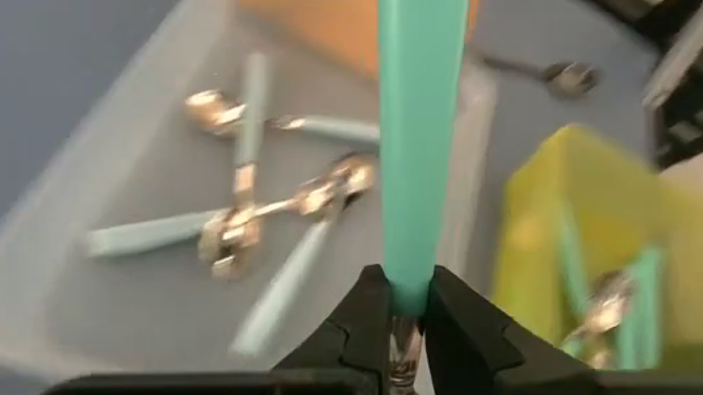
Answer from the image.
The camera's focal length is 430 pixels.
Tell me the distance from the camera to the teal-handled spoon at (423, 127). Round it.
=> 3 inches
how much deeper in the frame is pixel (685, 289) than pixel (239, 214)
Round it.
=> 4 inches
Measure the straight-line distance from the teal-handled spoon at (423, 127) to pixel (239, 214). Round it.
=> 8 inches
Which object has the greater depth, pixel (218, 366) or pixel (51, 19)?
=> Pixel (51, 19)
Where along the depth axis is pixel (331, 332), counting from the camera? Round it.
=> 3 inches
